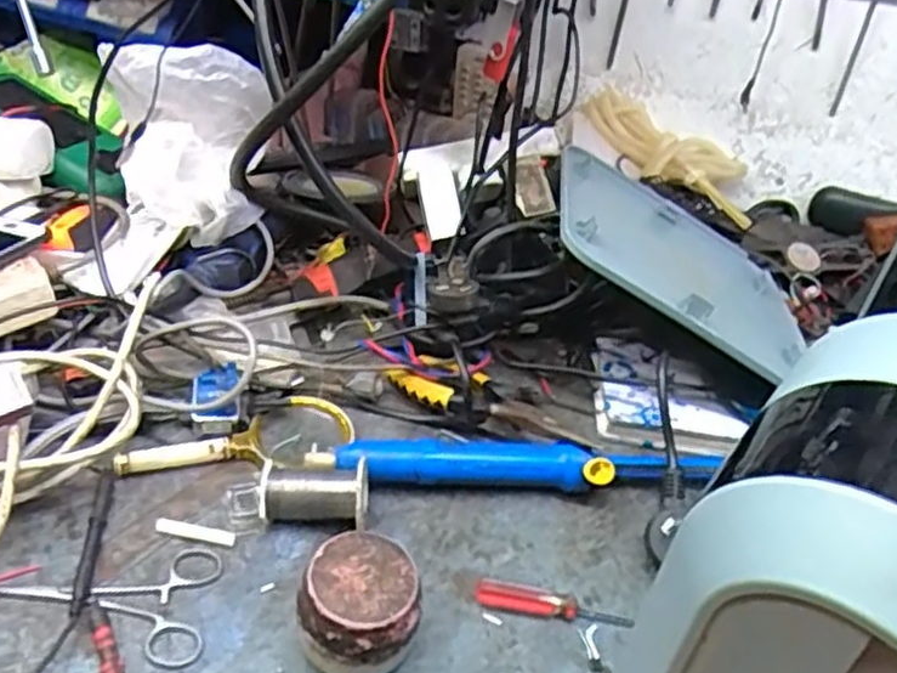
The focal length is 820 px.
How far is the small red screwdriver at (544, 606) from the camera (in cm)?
46.6
